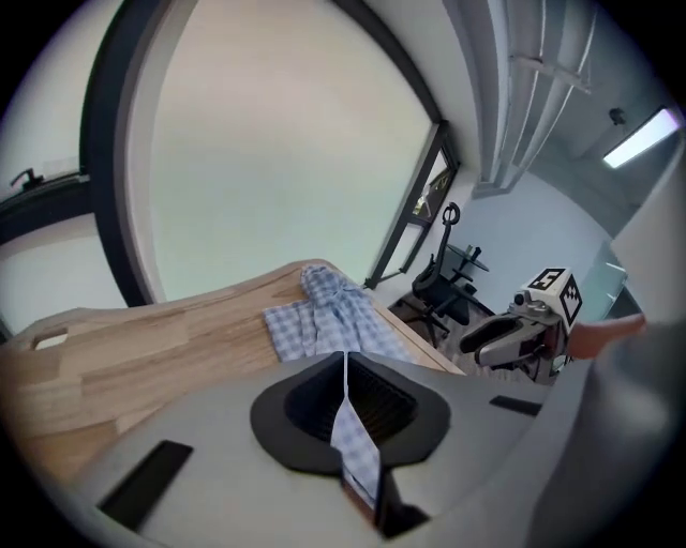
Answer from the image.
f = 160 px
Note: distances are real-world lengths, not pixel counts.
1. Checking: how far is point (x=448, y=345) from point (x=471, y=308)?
136.9 cm
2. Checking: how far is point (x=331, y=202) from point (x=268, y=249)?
41.1 cm
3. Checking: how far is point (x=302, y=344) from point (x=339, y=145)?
81.5 cm
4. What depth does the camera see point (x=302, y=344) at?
23.7 cm
